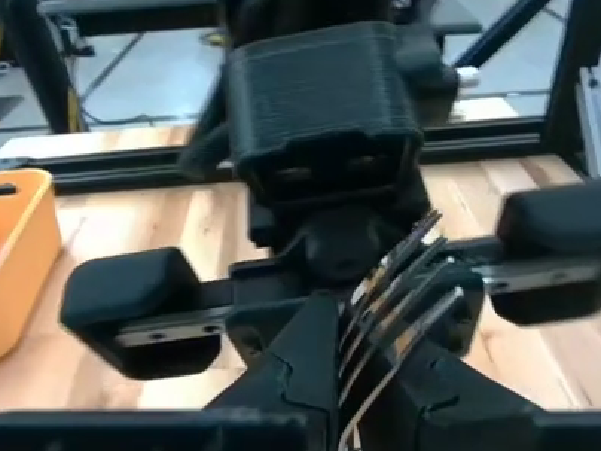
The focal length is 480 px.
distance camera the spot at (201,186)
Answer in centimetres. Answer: I'd say 59.1 centimetres.
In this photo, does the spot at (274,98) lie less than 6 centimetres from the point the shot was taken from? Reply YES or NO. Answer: NO.
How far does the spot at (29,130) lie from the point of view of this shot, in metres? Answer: Estimated at 2.841 metres.
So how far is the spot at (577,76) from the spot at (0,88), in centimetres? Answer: The distance is about 391.5 centimetres.
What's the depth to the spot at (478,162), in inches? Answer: Roughly 23.3 inches from the viewpoint.
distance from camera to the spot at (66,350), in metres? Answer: 0.398 metres or so.
